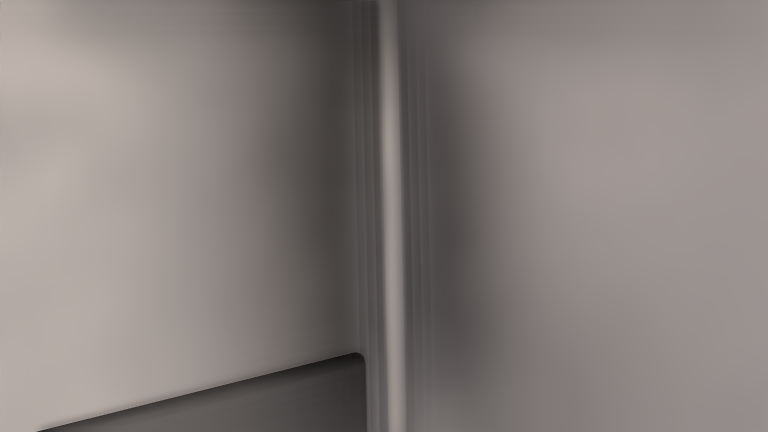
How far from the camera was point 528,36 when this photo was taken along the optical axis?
23.40 inches

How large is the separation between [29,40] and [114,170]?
0.334 ft

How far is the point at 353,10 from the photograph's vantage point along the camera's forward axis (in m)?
0.67

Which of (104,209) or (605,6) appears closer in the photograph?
(104,209)

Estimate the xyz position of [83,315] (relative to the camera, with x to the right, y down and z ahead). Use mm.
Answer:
(-212, 70, 443)

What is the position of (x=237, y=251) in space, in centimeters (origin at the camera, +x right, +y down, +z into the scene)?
(-12.7, 3.1, 54.4)

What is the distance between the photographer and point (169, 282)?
49.4cm

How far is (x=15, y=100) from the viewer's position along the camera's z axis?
41.3 cm

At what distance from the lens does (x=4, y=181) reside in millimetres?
407

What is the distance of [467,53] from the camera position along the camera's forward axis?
0.64 m

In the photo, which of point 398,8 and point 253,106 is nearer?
point 253,106

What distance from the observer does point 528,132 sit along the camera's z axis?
0.59 meters

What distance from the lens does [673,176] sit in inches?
20.11

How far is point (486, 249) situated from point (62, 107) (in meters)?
0.39

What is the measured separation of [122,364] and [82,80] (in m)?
0.21

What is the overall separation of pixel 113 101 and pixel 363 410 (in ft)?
1.26

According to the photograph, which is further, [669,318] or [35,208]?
[669,318]

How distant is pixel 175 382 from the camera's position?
1.628ft

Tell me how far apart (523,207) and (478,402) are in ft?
0.67

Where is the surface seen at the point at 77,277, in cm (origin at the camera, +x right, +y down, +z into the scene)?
(-21.5, 4.3, 44.1)

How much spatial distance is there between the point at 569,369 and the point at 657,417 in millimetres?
81

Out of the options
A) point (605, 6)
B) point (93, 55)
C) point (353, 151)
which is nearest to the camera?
point (93, 55)

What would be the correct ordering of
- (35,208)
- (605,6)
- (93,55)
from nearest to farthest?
(35,208) → (93,55) → (605,6)
